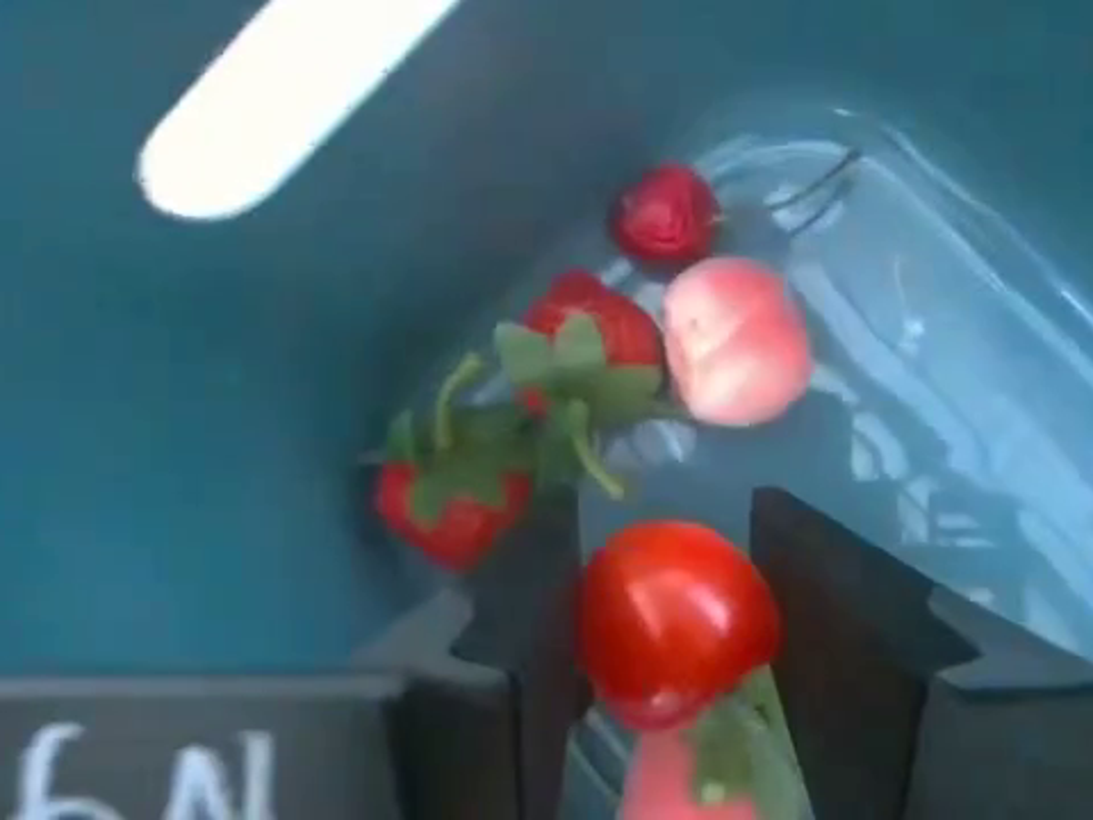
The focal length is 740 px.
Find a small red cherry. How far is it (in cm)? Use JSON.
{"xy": [663, 215], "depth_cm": 15.3}
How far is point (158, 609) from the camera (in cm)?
10.9
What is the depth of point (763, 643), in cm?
9.1
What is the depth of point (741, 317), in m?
0.138
